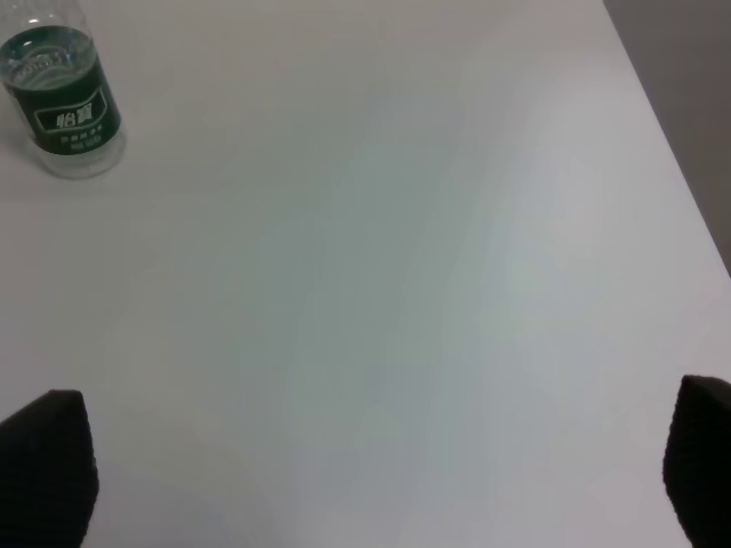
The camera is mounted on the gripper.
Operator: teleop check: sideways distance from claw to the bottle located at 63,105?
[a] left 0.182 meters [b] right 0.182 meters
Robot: a
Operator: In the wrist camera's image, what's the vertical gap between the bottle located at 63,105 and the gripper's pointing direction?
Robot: Up 0.011 meters
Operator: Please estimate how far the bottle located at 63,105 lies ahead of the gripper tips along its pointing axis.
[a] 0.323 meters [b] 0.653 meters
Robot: a
